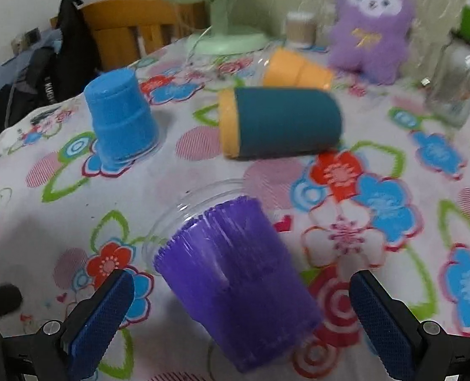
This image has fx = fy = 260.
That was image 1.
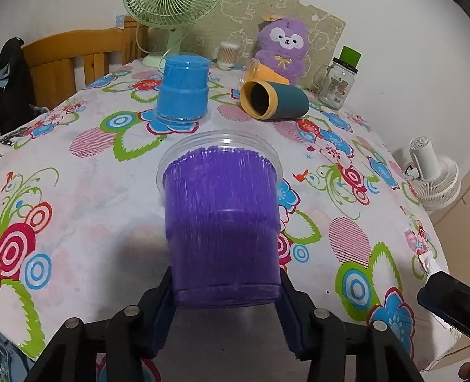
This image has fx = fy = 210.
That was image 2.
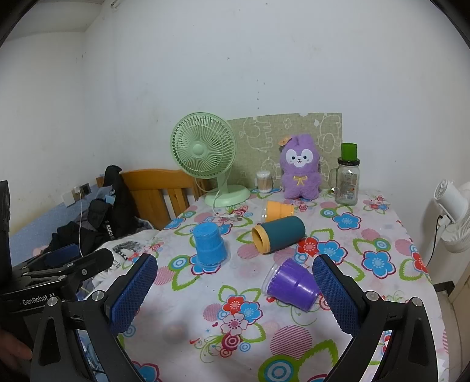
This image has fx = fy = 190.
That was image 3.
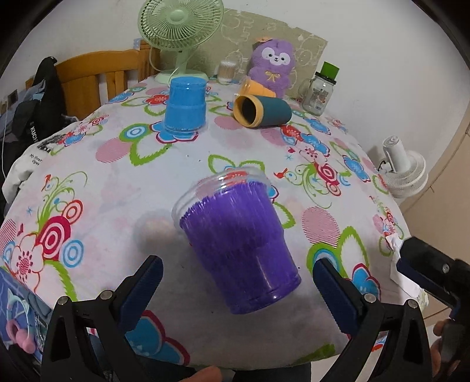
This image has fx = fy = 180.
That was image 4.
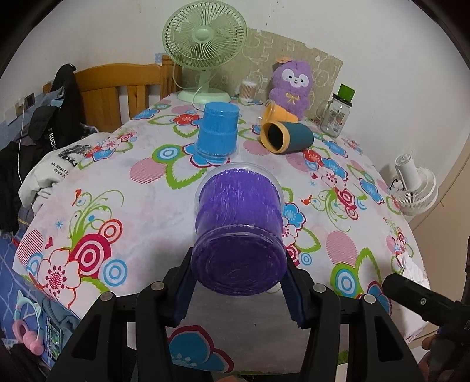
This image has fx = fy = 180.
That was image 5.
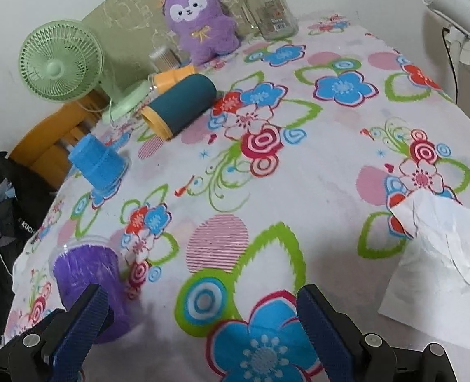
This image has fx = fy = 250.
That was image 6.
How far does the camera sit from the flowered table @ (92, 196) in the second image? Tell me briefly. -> About 0.144 meters.
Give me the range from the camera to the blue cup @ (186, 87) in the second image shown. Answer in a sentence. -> The blue cup @ (186, 87) in the second image shown sits about 0.214 meters away.
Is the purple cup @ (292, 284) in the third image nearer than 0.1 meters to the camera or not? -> No
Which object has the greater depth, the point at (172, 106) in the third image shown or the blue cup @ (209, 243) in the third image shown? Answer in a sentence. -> The point at (172, 106) in the third image shown is deeper.
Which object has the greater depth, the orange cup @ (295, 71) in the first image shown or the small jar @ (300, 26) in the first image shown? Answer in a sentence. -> I think the small jar.
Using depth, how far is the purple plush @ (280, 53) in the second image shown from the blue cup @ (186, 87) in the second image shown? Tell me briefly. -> Best guess: 0.383 meters.
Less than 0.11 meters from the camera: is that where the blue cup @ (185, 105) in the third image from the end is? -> No
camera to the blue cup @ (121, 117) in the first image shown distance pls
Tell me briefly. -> Looks like 0.211 meters.
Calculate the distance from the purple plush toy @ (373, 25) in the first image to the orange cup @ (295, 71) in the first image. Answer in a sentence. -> It's about 0.201 meters.
